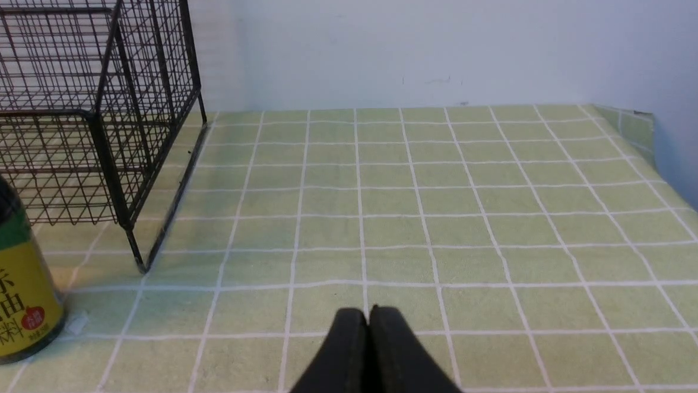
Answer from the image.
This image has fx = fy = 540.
viewer distance to pixel x=373, y=138: 0.544 metres
viewer distance to pixel x=355, y=79: 0.582 metres
viewer distance to pixel x=667, y=359: 0.308 metres
viewer distance to pixel x=538, y=109: 0.598 metres
viewer distance to pixel x=78, y=355: 0.315 metres
viewer distance to pixel x=104, y=139: 0.318 metres
pixel x=627, y=22 camera range: 0.558 metres
